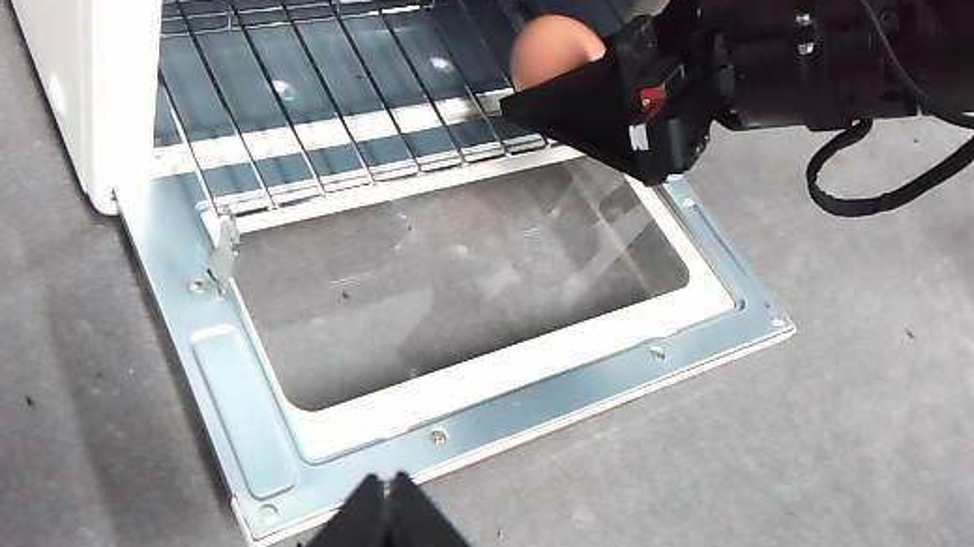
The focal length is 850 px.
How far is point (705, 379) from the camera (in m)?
0.456
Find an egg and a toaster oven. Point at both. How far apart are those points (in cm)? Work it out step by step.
Egg: pixel (555, 45), depth ≈ 42.1 cm
Toaster oven: pixel (401, 281), depth ≈ 43.4 cm
Offset in the image plane ≈ 13.9 cm
Depth offset = 43.4 - 42.1 = 1.3 cm
Straight-line distance = √(offset in the image plane² + depth offset²) = √(13.9² + 1.3²) = 14.0 cm
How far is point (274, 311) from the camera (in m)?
0.405
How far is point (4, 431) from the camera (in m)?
0.339
